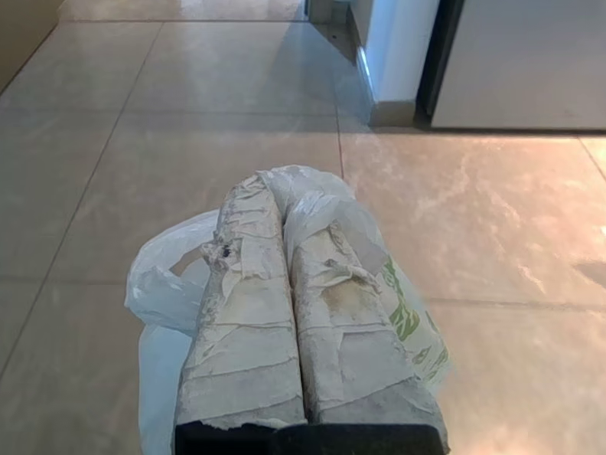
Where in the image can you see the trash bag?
(174,295)

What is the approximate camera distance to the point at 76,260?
97.8 cm

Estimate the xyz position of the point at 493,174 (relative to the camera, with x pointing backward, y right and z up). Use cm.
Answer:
(-125.1, 44.8, 12.8)

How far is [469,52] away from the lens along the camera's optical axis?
1197mm

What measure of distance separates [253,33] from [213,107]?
50.0 cm

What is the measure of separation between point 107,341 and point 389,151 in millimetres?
820

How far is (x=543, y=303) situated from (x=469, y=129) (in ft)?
1.825

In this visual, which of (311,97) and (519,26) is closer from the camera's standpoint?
(519,26)

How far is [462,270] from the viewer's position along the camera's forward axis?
1032mm

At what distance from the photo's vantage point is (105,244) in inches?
39.91

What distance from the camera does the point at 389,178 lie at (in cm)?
121.7

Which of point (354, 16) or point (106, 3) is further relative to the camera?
point (106, 3)

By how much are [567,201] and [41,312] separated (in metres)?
1.145

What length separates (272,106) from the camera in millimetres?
1421

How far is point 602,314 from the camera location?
38.64 inches

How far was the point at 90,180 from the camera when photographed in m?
1.154

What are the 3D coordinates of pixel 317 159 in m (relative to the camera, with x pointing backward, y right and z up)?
(-1.252, 0.029, 0.169)

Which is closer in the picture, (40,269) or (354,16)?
(40,269)
